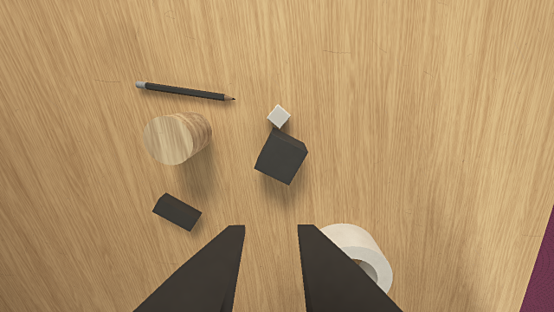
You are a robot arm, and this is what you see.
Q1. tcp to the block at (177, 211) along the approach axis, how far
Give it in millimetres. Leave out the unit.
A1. 155

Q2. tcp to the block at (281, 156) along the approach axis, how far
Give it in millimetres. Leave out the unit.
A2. 130

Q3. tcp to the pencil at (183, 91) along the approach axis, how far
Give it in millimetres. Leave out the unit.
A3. 175

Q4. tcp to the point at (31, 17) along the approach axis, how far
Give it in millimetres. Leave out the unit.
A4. 192

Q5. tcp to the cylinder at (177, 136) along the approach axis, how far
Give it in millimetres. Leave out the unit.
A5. 119

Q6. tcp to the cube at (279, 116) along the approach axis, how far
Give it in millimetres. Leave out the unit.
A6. 158

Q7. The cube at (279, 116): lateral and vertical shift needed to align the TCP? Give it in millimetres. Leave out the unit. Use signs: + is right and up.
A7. +5, +28

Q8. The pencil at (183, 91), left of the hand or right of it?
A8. left

